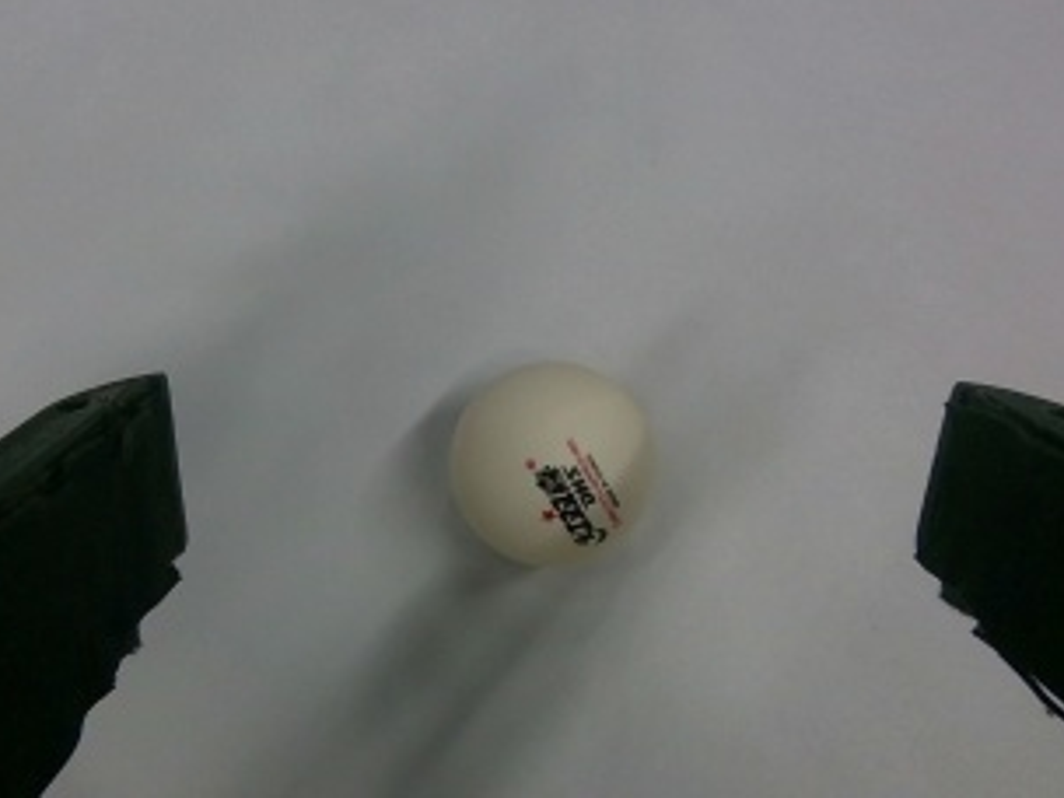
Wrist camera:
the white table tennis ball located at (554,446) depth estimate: 13cm
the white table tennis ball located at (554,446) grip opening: 4cm
